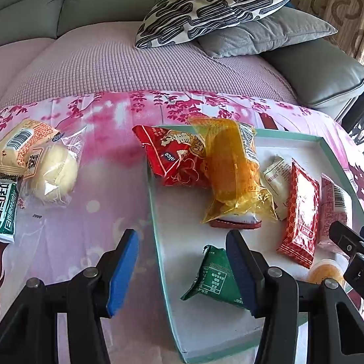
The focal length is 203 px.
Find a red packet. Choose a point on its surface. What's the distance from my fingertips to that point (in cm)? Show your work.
Where the fingertips would meet: pixel (180, 235), depth ≈ 13.1 cm
Red packet: pixel (175, 157), depth ≈ 16.3 cm
Ahead = object depth - fingertip depth = 16.3 - 13.1 = 3.2 cm
Right of the fingertips ≈ -0.4 cm
Down from the fingertips ≈ -5.6 cm
Distance = √(ahead² + right² + down²) = √(3.2² + (-0.4)² + (-5.6)²) = 6.5 cm
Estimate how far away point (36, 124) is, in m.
0.186
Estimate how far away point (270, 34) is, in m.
0.364
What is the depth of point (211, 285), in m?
0.138
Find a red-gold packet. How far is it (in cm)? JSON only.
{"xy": [300, 213], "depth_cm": 18.8}
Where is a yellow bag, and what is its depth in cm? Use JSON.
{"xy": [231, 170], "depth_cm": 14.9}
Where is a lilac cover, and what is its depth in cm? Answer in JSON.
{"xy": [132, 65], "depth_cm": 33.7}
